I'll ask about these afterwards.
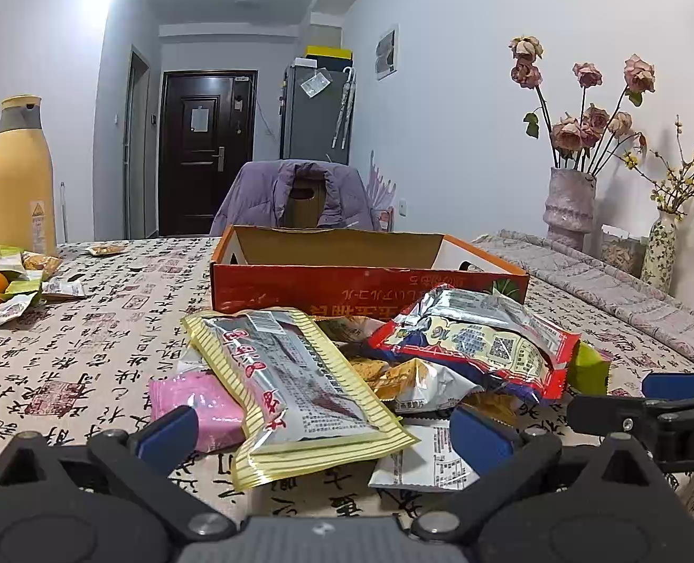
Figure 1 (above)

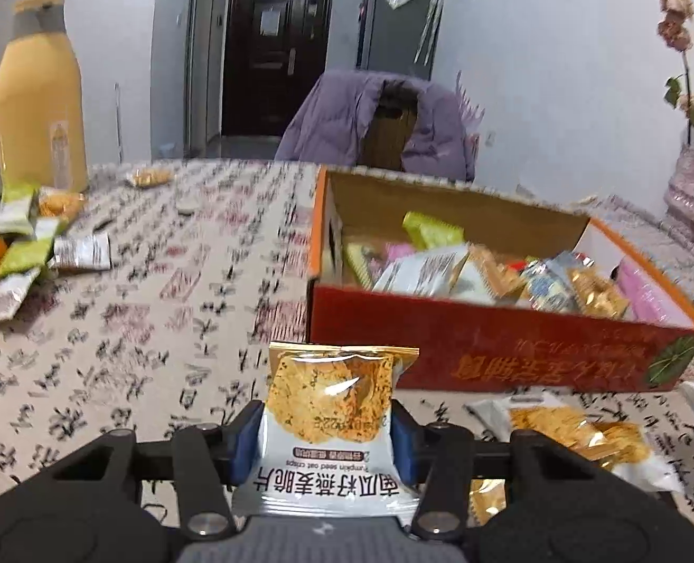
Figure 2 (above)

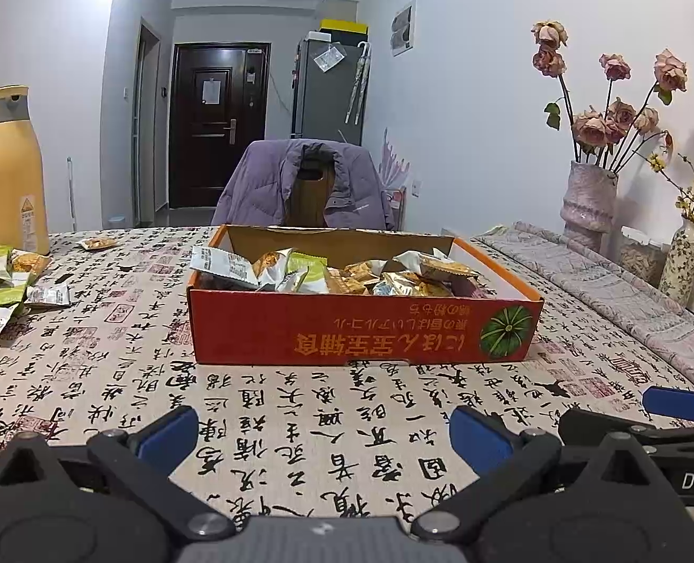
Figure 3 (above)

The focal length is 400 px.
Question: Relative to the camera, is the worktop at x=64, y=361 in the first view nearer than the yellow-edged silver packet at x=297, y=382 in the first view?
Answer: No.

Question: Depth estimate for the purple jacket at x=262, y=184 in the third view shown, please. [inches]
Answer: 50.3 inches.

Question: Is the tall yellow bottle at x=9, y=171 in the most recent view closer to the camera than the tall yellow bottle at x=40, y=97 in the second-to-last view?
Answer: No.

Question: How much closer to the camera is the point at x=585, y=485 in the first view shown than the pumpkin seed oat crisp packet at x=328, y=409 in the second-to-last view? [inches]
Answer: 2.7 inches.

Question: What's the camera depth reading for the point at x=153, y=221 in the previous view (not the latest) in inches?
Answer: 15.8 inches.

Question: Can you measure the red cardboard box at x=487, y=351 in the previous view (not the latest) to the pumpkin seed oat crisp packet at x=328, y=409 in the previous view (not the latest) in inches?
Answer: 4.8 inches.

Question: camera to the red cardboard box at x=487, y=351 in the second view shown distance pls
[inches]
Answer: 8.4 inches.

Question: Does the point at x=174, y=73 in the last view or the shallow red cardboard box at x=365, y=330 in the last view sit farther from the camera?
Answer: The point at x=174, y=73 in the last view.

